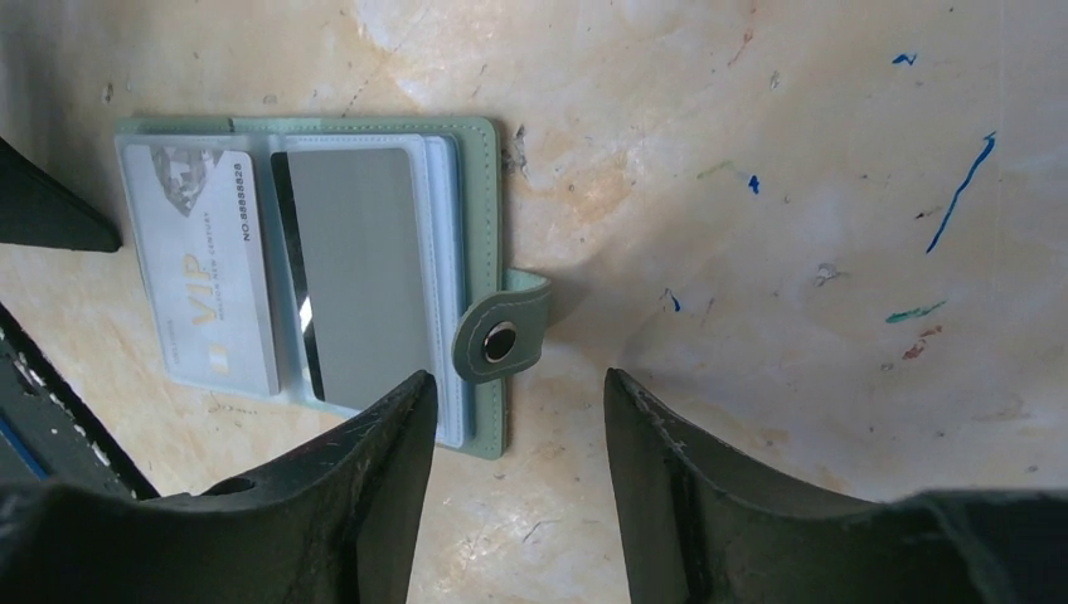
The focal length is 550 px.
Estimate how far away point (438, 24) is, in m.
0.143
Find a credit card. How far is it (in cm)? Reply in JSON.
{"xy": [190, 183], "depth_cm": 17.8}
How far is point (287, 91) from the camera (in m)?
0.170
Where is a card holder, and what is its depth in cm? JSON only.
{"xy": [372, 208], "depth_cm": 15.7}
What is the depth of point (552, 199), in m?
0.145
